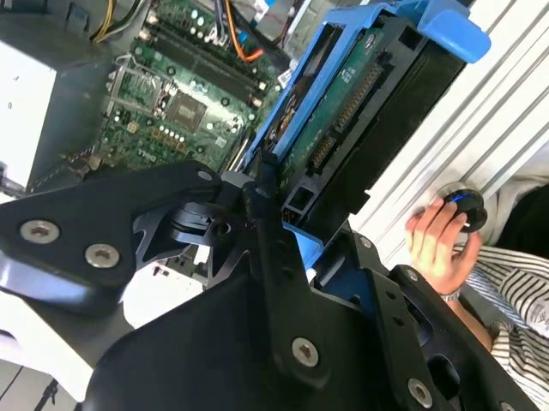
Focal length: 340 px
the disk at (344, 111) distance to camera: 11.3 centimeters
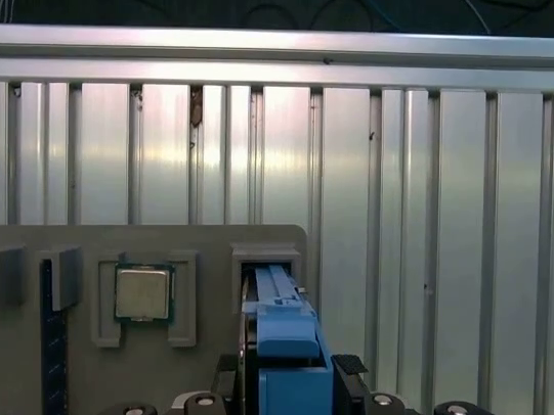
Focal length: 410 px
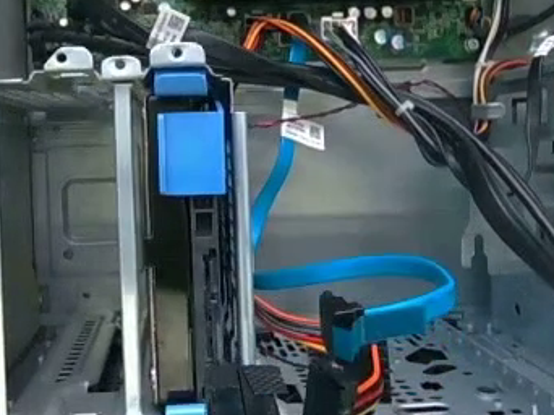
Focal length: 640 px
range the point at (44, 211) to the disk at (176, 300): 16.6 centimeters
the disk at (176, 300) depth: 21.0 centimeters
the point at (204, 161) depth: 20.2 centimeters
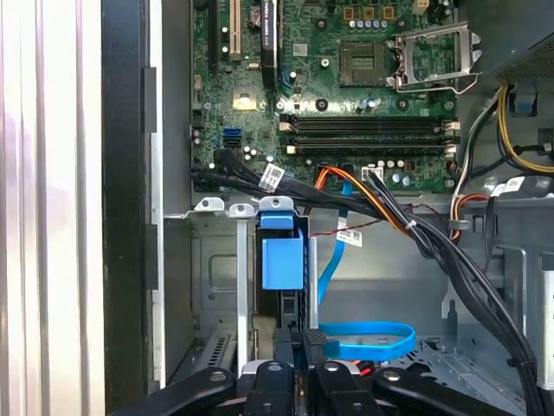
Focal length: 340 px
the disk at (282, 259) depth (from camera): 17.6 centimeters
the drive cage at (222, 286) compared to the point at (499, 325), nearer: the point at (499, 325)
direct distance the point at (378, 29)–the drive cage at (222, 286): 28.4 centimeters
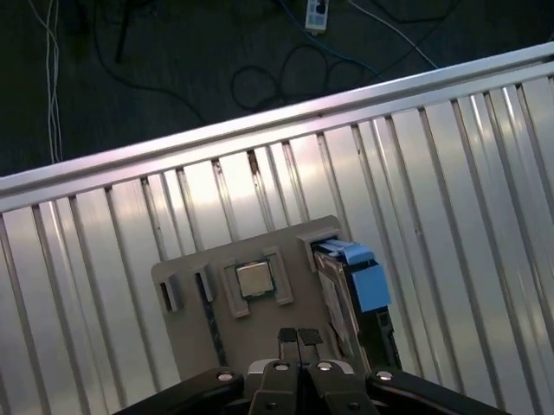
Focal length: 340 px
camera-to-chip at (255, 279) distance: 35.1 centimeters
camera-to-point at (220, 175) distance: 38.1 centimeters
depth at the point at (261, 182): 38.0 centimeters
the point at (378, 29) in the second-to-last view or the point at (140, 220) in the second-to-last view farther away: the point at (378, 29) in the second-to-last view
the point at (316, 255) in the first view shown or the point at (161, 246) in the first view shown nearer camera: the point at (161, 246) in the first view shown
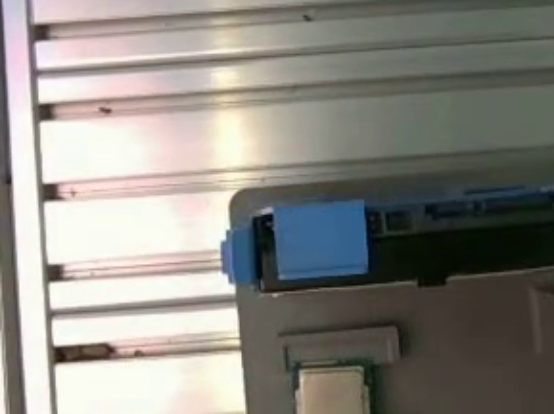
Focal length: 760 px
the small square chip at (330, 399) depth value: 35.2 centimeters
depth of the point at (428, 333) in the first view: 10.4 centimeters
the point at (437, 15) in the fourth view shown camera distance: 31.5 centimeters
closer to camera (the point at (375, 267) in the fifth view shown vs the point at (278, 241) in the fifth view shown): the point at (375, 267) in the fifth view shown
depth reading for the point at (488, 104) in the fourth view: 32.3 centimeters
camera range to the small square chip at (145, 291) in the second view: 24.3 centimeters
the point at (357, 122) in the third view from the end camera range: 31.1 centimeters
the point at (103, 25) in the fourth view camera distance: 15.9 centimeters
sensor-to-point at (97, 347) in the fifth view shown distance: 36.3 centimeters
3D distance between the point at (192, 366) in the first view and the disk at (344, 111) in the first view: 8.8 centimeters
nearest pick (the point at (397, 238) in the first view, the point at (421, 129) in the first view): the point at (421, 129) in the first view
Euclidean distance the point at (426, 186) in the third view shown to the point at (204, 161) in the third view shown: 21.0 centimeters
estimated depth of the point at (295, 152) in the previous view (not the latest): 37.8 centimeters
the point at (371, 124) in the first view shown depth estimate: 10.8 centimeters
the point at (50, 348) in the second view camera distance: 23.3 centimeters
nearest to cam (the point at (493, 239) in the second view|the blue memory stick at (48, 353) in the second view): the blue memory stick at (48, 353) in the second view
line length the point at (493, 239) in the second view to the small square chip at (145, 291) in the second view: 23.3 centimeters
